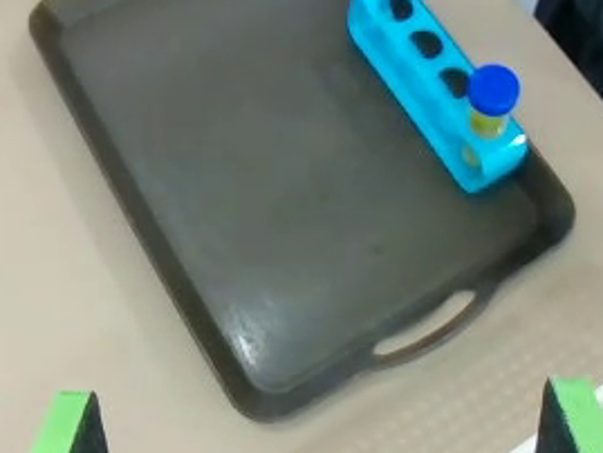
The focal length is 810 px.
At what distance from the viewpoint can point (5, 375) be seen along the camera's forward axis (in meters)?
0.569

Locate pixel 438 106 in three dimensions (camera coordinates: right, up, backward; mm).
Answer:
(98, 86, -577)

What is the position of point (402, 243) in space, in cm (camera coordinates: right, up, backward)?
(7.4, -1.3, -59.5)

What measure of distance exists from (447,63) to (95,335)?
32.3 cm

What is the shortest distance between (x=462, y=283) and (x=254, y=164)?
17.9 centimetres

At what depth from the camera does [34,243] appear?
1.971 feet

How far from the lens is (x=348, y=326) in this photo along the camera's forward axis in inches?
22.70

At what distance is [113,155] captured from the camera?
61.2cm

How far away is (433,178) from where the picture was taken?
61.1 centimetres

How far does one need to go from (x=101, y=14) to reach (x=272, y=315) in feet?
0.968

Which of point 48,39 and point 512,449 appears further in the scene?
point 48,39

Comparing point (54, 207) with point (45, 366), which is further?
point (54, 207)

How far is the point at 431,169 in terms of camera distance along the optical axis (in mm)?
614

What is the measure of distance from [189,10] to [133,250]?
21.0 centimetres

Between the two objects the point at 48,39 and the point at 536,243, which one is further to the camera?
the point at 48,39

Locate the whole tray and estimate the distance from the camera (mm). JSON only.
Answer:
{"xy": [243, 158], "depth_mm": 617}

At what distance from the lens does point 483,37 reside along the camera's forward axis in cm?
65.7

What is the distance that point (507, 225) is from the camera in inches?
23.58
